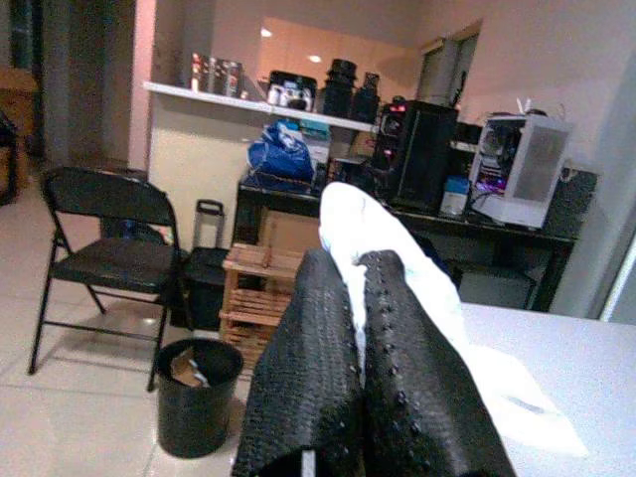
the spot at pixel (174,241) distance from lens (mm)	1215
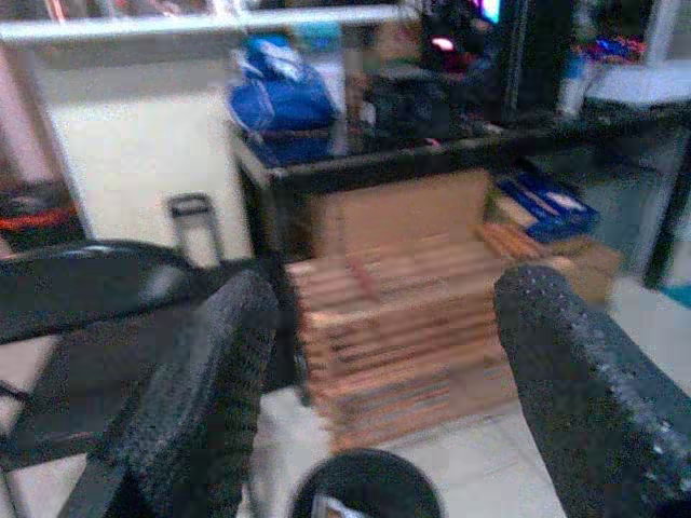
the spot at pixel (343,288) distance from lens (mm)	858
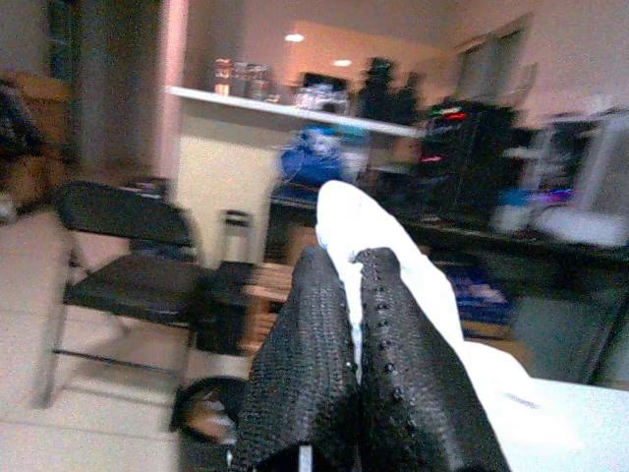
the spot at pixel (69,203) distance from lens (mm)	1003
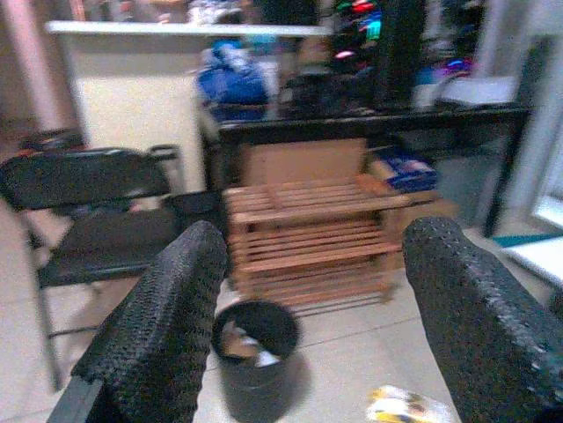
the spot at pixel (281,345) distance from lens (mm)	958
